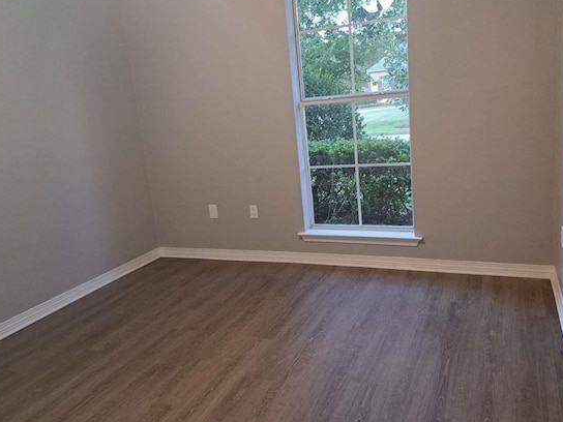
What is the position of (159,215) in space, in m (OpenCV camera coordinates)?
(-1.07, 0.04, 3.94)

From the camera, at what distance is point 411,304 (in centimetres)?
260

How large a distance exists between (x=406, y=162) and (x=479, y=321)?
1188 mm

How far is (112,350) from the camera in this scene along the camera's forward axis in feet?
8.18

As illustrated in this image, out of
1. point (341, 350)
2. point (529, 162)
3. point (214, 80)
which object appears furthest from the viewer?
point (214, 80)

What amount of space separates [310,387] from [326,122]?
193 cm

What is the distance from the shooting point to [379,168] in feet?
10.3

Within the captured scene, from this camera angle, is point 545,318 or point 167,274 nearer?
point 545,318

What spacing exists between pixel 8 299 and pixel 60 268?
14.9 inches

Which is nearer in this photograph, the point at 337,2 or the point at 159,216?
the point at 337,2

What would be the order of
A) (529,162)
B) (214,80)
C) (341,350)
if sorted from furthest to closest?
(214,80), (529,162), (341,350)

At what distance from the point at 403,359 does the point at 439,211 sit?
123 cm

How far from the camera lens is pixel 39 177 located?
299 centimetres

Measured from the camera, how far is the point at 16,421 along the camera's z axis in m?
1.99

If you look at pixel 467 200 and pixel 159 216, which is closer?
pixel 467 200

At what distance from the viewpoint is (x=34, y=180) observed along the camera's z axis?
2.95 m

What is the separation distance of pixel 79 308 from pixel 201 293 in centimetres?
83

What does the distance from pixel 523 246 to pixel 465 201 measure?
45cm

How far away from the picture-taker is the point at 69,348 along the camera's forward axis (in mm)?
2579

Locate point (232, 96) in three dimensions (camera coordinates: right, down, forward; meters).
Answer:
(-0.37, -0.87, 3.38)

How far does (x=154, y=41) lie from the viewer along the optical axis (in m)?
3.53

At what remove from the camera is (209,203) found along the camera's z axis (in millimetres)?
3714

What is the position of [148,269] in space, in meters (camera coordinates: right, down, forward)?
(-1.10, 0.48, 3.73)
